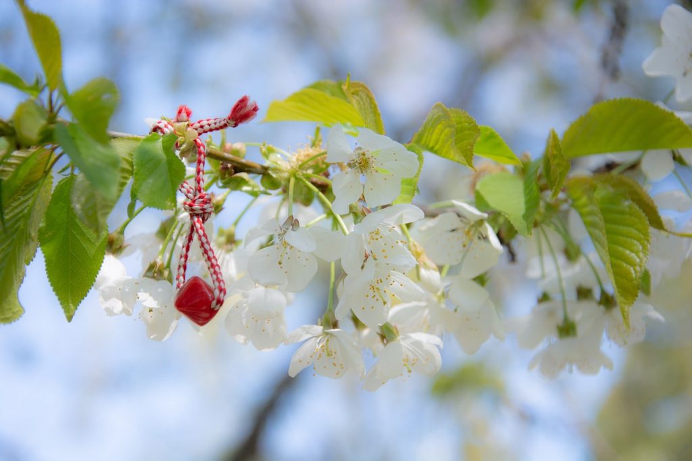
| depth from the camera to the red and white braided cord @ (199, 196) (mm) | 252 |
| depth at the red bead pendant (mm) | 243 |
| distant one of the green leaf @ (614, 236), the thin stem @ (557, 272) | thin stem |
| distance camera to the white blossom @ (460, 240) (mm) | 302 |
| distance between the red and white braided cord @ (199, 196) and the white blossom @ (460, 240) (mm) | 99 |
